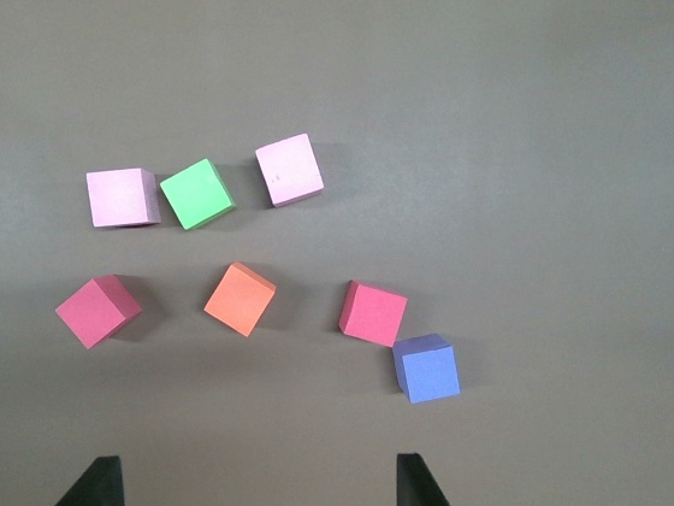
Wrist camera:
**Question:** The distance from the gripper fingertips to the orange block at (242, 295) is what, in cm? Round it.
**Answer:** It measures 37 centimetres.

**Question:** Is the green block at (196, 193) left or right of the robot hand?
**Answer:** For the green block at (196, 193), it's left.

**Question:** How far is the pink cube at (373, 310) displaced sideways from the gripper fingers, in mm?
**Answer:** It's 108 millimetres right.

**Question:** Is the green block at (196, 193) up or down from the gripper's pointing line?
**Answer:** Move up.

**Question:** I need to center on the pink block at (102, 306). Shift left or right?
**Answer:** Looks like left.

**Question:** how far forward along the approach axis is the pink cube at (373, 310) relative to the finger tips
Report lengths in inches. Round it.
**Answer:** Roughly 14 inches.

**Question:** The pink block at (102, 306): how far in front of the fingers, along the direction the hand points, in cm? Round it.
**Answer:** Something like 38 centimetres.

